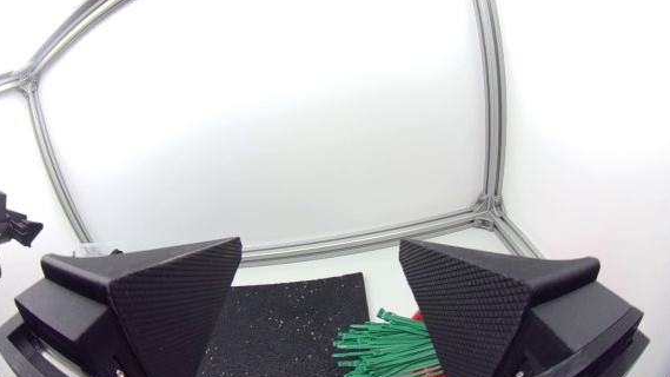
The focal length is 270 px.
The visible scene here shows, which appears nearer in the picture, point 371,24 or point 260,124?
point 371,24

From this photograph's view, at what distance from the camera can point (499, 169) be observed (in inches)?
22.42

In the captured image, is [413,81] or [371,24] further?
[413,81]

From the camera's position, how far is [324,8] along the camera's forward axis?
44.9 centimetres

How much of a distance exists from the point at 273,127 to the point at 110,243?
553mm

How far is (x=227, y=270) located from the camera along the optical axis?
3.52 inches

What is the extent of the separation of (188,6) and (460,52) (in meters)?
0.610

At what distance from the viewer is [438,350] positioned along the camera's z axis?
0.246 ft

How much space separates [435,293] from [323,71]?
1.681 feet

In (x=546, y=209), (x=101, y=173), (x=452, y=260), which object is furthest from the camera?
(x=101, y=173)

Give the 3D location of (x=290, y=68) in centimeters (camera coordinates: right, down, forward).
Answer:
(-9.0, -24.4, 50.3)

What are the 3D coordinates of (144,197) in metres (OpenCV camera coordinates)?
(-0.537, 0.032, 0.618)

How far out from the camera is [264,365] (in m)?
0.389

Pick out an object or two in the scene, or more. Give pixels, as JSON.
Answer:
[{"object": "ties", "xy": [383, 348]}]

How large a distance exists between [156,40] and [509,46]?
774 millimetres

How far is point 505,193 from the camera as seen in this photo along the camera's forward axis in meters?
0.575

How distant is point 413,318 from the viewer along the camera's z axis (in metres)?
0.367

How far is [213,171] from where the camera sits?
59.5cm
